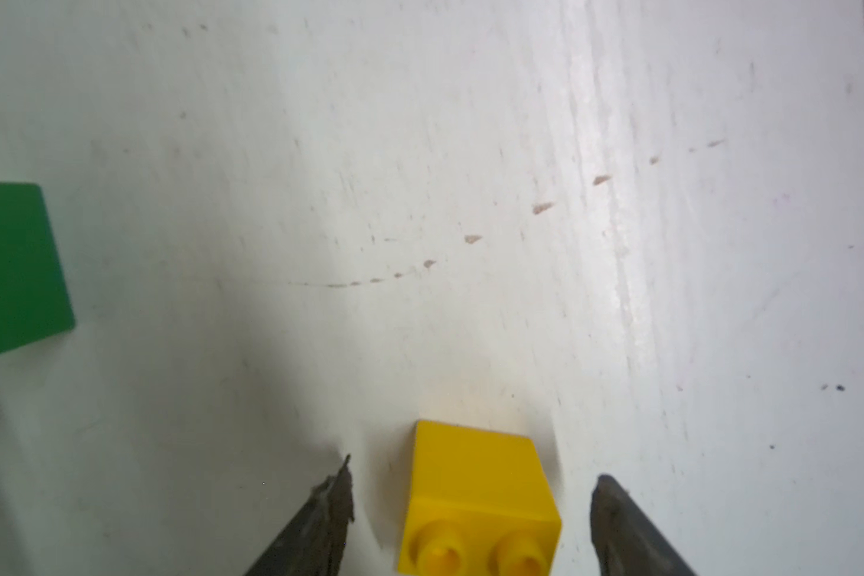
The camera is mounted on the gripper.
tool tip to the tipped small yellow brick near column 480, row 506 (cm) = 2
